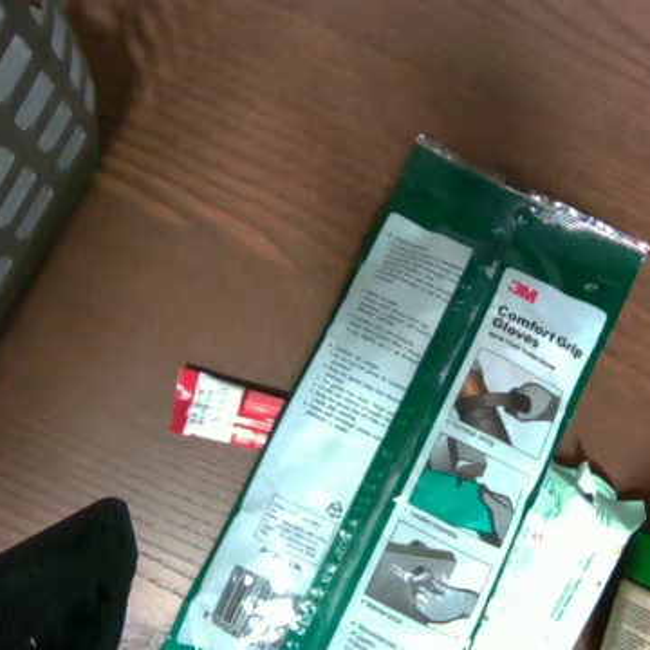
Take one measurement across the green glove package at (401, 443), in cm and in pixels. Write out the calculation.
Real size ≈ 13.0 cm
Endpoints: (294, 390), (528, 507)
Size in the image = √((528 - 294)² + (507 - 390)²) = 262 px
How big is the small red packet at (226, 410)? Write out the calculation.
Real size ≈ 5.2 cm
Endpoints: (175, 397), (273, 422)
Size in the image = √((273 - 175)² + (422 - 397)²) = 101 px
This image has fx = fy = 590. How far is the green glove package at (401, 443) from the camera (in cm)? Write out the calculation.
Depth = focal length · real size / size in the image = 590 · 13.0 / 262 = 29.3 cm
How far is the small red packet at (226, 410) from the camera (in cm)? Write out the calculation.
Depth = focal length · real size / size in the image = 590 · 5.2 / 101 = 30.4 cm
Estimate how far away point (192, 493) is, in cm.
30.2
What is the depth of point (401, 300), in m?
0.31
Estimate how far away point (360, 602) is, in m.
0.28
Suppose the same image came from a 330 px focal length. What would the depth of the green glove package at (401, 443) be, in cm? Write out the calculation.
Depth = focal length · real size / size in the image = 330 · 13.0 / 262 = 16.4 cm
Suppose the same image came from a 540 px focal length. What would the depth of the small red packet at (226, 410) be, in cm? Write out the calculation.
Depth = focal length · real size / size in the image = 540 · 5.2 / 101 = 27.8 cm
